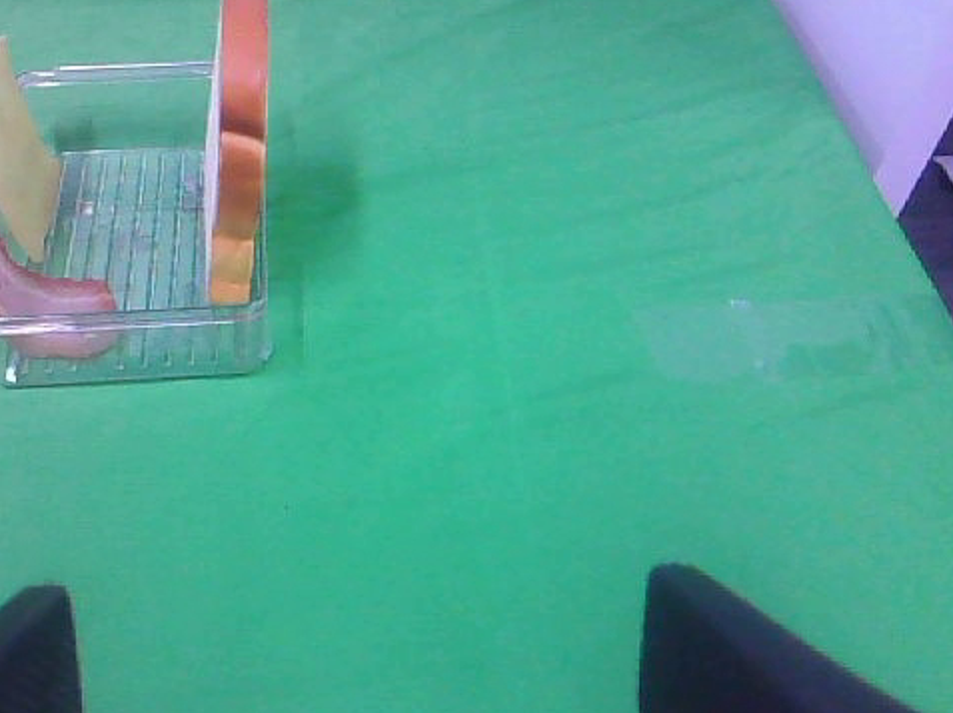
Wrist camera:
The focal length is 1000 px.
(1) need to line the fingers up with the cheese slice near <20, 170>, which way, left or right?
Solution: Hmm, left.
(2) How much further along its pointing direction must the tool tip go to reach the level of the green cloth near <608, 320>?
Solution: Around 36.1 centimetres to go.
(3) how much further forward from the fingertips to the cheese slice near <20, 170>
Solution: I'd say 41.2 centimetres.
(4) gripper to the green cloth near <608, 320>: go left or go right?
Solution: From what I can see, right.
